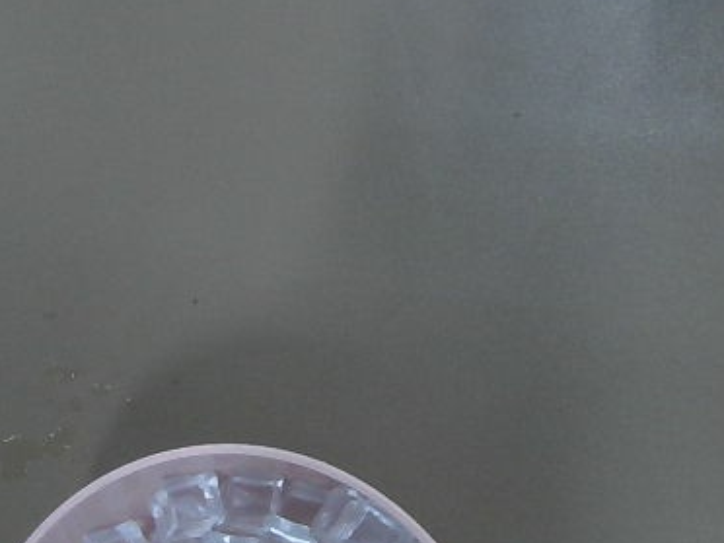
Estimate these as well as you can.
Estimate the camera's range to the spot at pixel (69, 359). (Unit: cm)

44.3

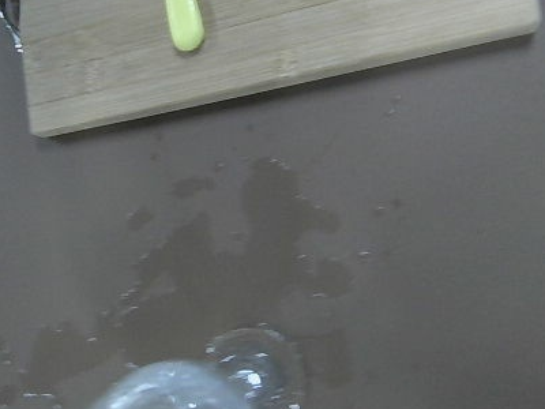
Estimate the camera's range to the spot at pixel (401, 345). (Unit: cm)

39.2

